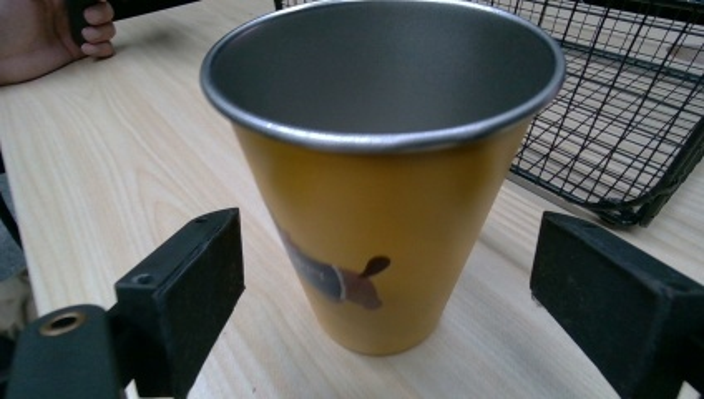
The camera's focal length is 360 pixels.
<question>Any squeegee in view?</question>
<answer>No</answer>
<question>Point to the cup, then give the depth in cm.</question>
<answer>(377, 175), 6.8 centimetres</answer>
